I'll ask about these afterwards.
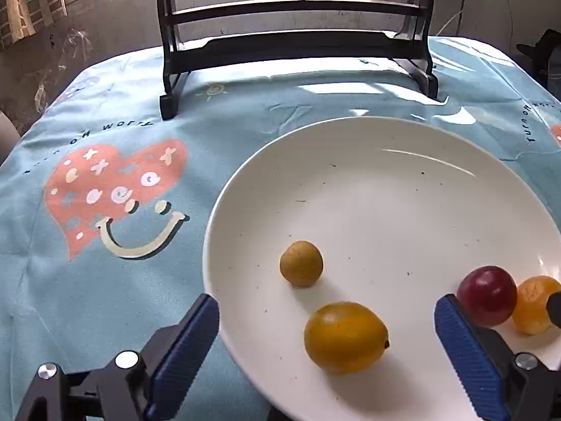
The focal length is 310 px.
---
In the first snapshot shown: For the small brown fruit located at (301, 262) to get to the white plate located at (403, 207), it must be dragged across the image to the right.
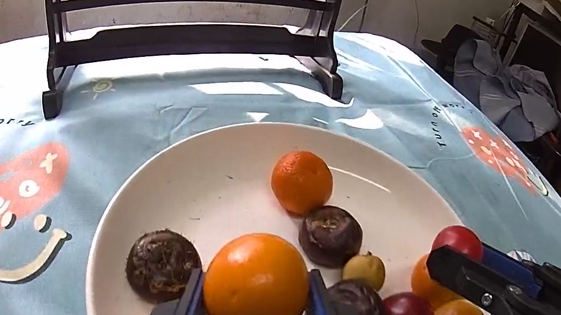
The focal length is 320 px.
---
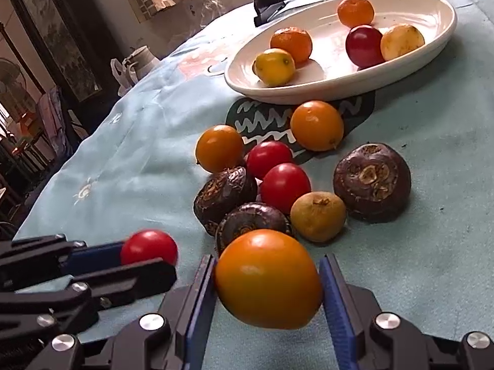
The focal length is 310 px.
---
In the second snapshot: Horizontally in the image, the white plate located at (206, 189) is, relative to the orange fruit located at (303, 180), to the left.
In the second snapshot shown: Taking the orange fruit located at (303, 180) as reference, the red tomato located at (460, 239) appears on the right side in the photo.
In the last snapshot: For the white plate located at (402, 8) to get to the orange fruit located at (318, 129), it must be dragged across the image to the left.
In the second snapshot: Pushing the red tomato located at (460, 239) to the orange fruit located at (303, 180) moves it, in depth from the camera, farther
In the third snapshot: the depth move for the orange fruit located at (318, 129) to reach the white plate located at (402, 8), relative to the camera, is farther
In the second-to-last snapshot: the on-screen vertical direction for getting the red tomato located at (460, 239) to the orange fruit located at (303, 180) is up
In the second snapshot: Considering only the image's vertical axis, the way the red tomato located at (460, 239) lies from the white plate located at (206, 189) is down.
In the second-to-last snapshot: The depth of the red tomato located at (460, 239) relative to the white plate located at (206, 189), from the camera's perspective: closer.
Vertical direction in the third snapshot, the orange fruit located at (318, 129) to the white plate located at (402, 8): up.
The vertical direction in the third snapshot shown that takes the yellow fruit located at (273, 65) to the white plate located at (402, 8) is up.
